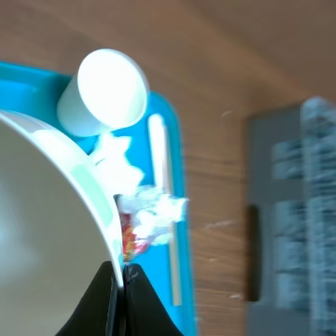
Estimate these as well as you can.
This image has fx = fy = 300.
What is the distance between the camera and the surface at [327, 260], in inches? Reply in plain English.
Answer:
The camera sees the surface at [327, 260] at a depth of 22.5 inches.
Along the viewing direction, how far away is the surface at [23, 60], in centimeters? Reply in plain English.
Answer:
From the viewpoint of this photo, the surface at [23, 60] is 31.3 centimeters away.
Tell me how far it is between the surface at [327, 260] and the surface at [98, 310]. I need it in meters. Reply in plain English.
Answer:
Measured point to point, the surface at [327, 260] and the surface at [98, 310] are 0.599 meters apart.
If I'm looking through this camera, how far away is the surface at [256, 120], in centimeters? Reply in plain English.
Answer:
The surface at [256, 120] lies at roughly 56.0 centimeters from the camera.
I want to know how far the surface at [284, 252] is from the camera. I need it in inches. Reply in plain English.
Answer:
The surface at [284, 252] sits 18.7 inches from the camera.
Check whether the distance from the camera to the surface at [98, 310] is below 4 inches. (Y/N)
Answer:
Y.
